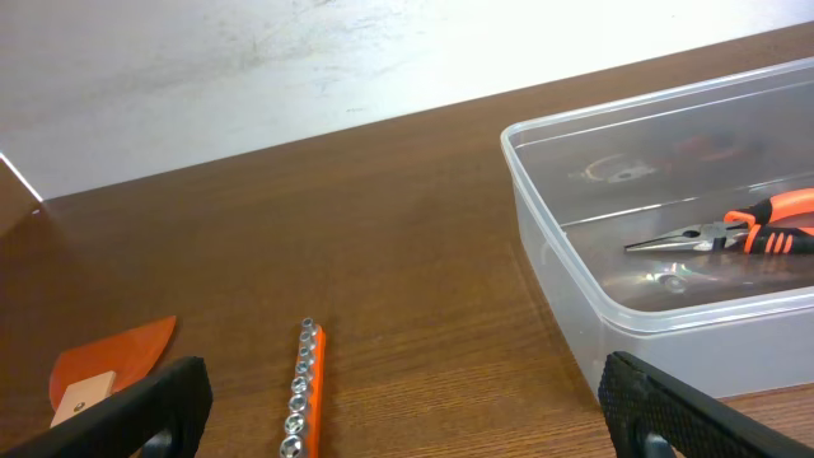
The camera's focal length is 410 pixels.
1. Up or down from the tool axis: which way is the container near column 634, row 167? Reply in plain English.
Go down.
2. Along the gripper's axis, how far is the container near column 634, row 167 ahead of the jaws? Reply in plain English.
About 0.237 metres, forward only.
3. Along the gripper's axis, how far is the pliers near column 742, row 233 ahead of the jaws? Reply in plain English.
About 0.190 metres, forward only.
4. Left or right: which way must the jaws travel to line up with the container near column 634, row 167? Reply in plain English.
Right, no doubt.
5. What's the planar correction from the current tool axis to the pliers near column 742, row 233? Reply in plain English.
Move 0.237 metres to the right and 0.058 metres down.
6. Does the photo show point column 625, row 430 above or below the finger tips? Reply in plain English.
In the photo, point column 625, row 430 is below the finger tips.
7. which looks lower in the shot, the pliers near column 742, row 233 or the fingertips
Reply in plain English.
The fingertips are lower in the shot.
